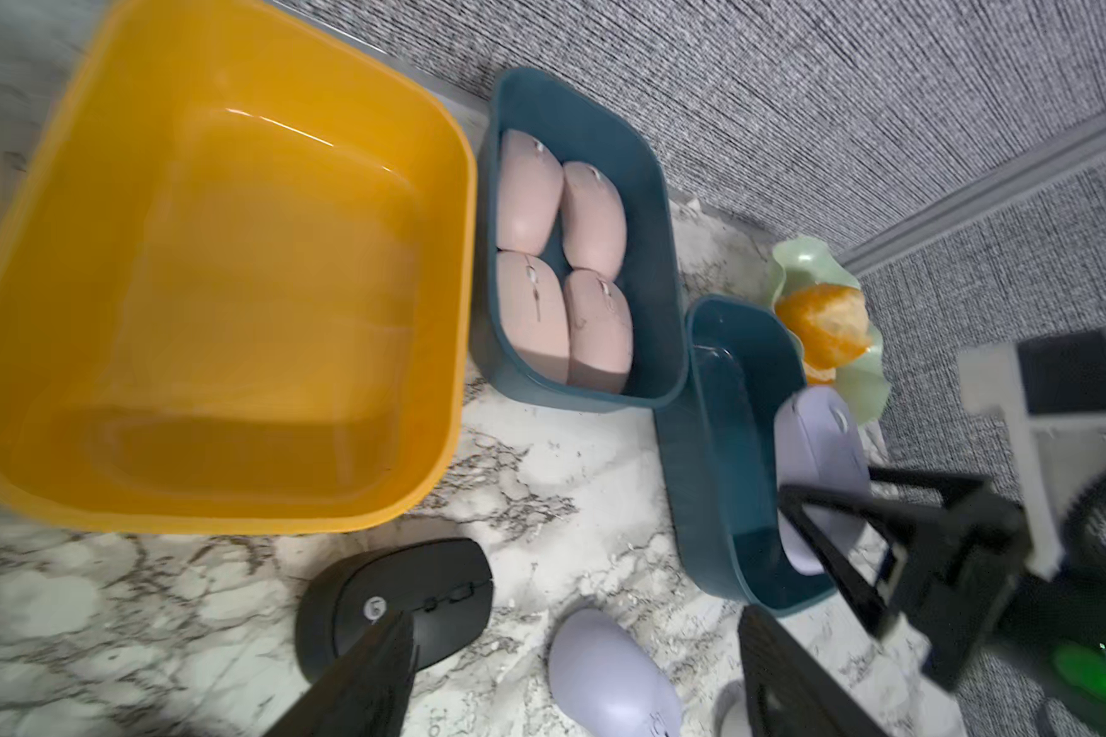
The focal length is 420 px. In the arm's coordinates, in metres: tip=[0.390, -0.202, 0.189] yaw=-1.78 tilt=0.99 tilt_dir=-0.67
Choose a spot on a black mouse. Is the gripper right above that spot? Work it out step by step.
Black mouse: at (431, 578)
Where the gripper would land: (403, 590)
Offset right in the picture ≈ 0.013 m
Offset up in the picture ≈ 0.005 m
Picture right, in the arm's axes = (cos(yaw), sin(yaw)) = (cos(-1.78), sin(-1.78)) = (-0.208, -0.978)
Picture up, in the arm's axes = (-sin(yaw), cos(yaw)) = (0.978, -0.208)
Move = offset right × picture right + offset up × picture up = 0.013 × (-0.208, -0.978) + 0.005 × (0.978, -0.208) = (0.002, -0.014) m
New position = tip + move = (0.390, -0.202) + (0.002, -0.014) = (0.392, -0.216) m
Length of the move = √(0.002² + (-0.014)²) = 0.014 m
Lined up (within 0.02 m)? 0.014 < 0.02, so yes
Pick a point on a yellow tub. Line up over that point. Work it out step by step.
Yellow tub: at (208, 348)
Where the gripper would land: (403, 590)
Offset right in the picture ≈ -0.102 m
Offset up in the picture ≈ 0.106 m
Picture right, in the arm's axes = (cos(yaw), sin(yaw)) = (cos(-1.78), sin(-1.78)) = (-0.208, -0.978)
Picture up, in the arm's axes = (-sin(yaw), cos(yaw)) = (0.978, -0.208)
Move = offset right × picture right + offset up × picture up = -0.102 × (-0.208, -0.978) + 0.106 × (0.978, -0.208) = (0.125, 0.078) m
New position = tip + move = (0.390, -0.202) + (0.125, 0.078) = (0.515, -0.124) m
Length of the move = √(0.125² + 0.078²) = 0.147 m
Lined up already (within 0.02 m)? 0.147 ≥ 0.02, so no
